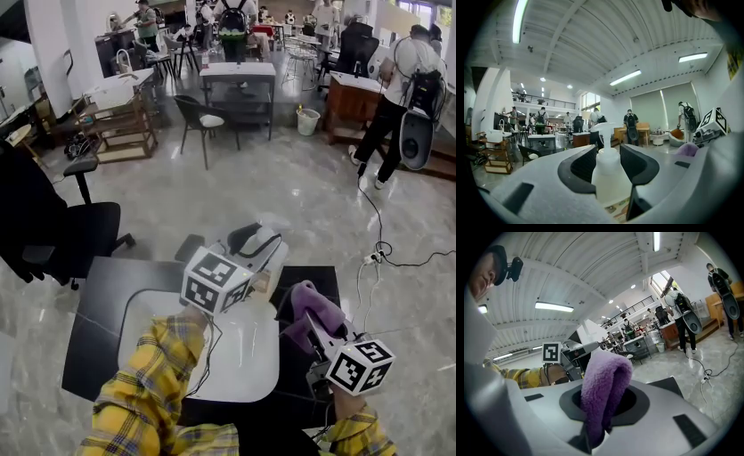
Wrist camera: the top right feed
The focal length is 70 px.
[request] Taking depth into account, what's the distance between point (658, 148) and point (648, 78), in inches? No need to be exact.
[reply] 117 in.
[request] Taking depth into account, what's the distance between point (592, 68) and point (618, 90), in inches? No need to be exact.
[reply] 85 in.
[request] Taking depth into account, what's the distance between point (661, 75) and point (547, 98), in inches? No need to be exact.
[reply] 339 in.
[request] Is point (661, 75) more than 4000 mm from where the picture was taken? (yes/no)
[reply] No.
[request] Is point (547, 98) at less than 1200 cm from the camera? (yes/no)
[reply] Yes.
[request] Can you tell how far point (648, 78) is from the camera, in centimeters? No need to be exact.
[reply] 259 cm.
